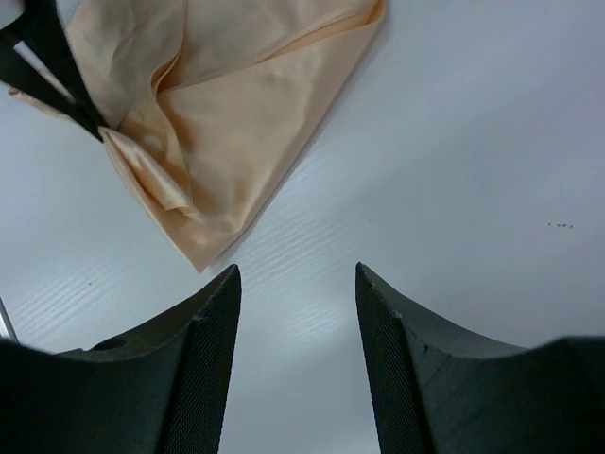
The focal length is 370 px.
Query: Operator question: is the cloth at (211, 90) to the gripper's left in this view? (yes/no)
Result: yes
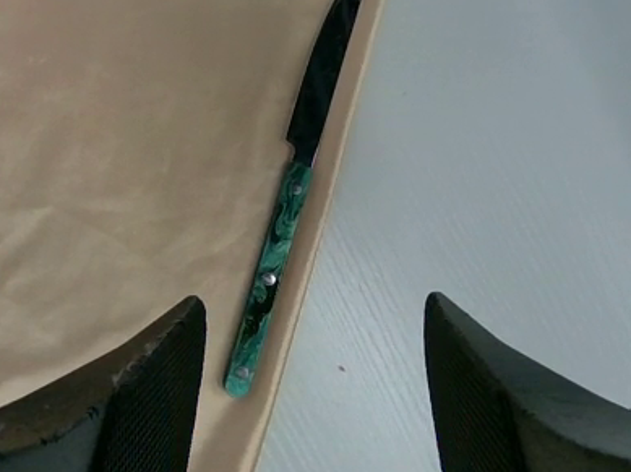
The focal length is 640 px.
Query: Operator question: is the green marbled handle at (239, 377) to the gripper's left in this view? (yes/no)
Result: yes
